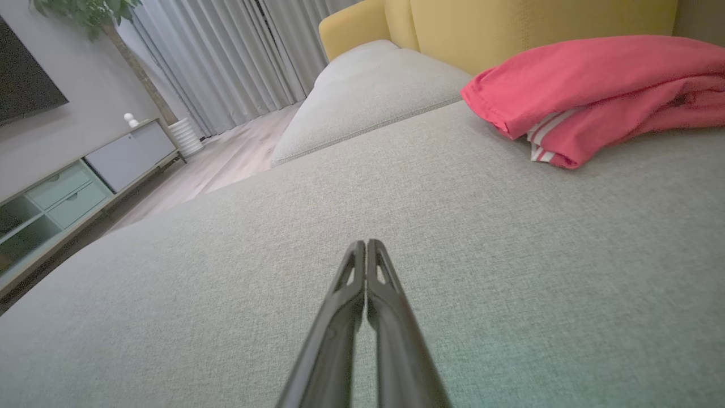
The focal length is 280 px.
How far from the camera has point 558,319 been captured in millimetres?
143

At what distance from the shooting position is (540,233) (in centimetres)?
18.1

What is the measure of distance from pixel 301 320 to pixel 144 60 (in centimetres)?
428.0

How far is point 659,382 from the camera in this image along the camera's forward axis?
11.3 centimetres

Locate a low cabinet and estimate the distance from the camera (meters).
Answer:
(68,181), 1.730 meters

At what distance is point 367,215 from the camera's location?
25.2 centimetres

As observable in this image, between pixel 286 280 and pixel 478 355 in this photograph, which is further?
pixel 286 280

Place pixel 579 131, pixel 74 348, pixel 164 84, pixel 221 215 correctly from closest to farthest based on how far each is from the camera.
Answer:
pixel 579 131
pixel 74 348
pixel 221 215
pixel 164 84

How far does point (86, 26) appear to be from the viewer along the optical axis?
234.1 centimetres

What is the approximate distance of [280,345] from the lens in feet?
0.61

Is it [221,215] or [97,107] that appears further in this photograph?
[97,107]

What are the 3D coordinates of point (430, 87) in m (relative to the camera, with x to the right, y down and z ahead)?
(0.152, -0.315, 0.628)

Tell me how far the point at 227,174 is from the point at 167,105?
182.4cm

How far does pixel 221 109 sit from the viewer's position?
3604mm

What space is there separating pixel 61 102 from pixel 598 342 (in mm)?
3186

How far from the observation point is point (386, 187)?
0.28 metres

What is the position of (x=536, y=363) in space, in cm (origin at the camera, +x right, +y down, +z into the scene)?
(8.5, 6.7, 13.4)

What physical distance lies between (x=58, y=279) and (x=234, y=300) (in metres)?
0.44
